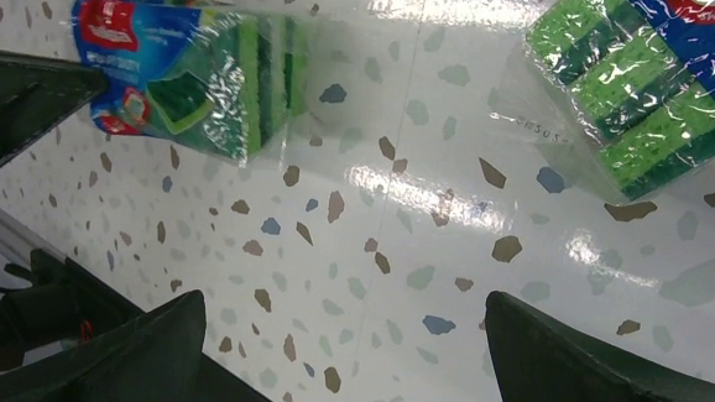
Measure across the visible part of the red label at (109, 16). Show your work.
Physical size ≈ 2.5 cm
Edge pixels: (106, 47), (112, 0)
Size in pixels = sqrt((112 - 106)^2 + (47 - 0)^2) = 47 px
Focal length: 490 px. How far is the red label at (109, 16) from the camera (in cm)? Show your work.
Depth = focal length * physical size / size in pixels = 490 * 2.5 / 47 = 26.1 cm
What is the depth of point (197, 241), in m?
0.39
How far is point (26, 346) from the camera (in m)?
0.47
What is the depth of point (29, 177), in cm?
56.3
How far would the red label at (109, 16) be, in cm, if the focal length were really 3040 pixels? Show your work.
Depth = focal length * physical size / size in pixels = 3040 * 2.5 / 47 = 161.7 cm
